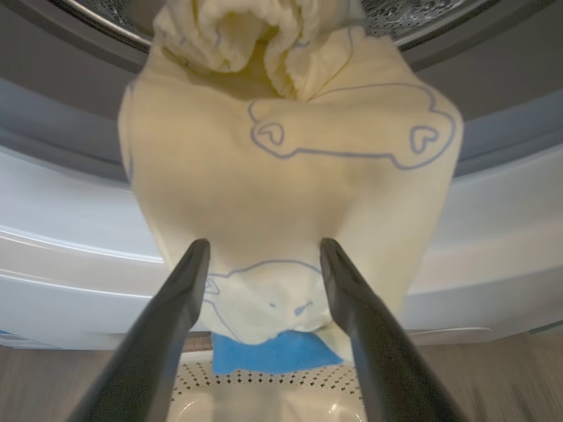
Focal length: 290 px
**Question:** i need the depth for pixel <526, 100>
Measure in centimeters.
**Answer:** I'd estimate 8.3 cm.

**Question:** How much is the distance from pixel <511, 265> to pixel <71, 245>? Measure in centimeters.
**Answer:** roughly 23.0 cm

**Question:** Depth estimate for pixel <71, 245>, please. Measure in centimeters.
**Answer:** Roughly 14.5 cm from the viewpoint.

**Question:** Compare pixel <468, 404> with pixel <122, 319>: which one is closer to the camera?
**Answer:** Going with pixel <122, 319>.

